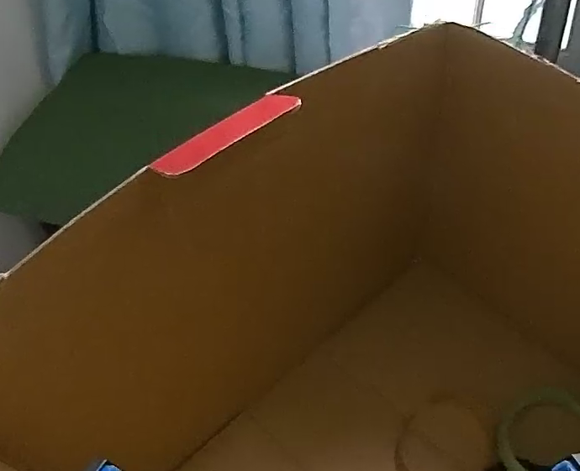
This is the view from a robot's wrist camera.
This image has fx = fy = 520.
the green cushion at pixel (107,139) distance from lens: 0.723 meters
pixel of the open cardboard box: (307,248)
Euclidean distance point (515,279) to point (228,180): 0.216 meters
